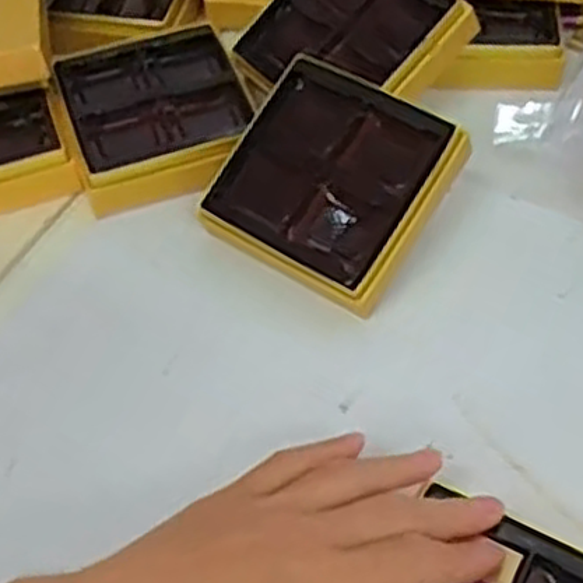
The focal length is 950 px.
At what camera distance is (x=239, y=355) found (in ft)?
1.460

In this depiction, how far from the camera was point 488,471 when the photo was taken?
0.405 metres

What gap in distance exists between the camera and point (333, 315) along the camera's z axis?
17.83 inches

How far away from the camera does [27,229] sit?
49.8 centimetres

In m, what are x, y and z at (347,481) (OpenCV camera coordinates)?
(0.020, 0.069, 0.342)

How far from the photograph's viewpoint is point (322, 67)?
18.83 inches

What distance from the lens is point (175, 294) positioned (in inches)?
18.21

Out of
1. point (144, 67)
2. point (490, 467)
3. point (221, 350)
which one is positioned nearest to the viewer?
point (490, 467)

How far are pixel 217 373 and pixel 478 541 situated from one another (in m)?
0.151

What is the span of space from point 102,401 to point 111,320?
0.150 feet

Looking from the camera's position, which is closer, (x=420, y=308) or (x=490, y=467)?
(x=490, y=467)

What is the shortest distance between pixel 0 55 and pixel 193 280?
0.519 ft

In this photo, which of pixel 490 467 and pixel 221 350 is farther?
pixel 221 350

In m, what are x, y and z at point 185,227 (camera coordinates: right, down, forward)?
(-0.053, -0.032, 0.480)

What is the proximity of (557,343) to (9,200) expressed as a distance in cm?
28.7

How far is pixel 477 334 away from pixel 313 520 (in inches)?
6.56

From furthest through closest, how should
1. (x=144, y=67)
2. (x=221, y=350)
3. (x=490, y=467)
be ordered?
(x=144, y=67), (x=221, y=350), (x=490, y=467)

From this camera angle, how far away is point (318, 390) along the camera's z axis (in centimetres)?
43.1

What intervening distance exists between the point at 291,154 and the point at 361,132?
3.5cm

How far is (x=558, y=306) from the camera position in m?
0.458

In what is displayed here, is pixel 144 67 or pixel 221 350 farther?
pixel 144 67

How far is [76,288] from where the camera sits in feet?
1.543

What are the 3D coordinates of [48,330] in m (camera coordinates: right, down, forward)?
(-0.116, 0.019, 0.455)
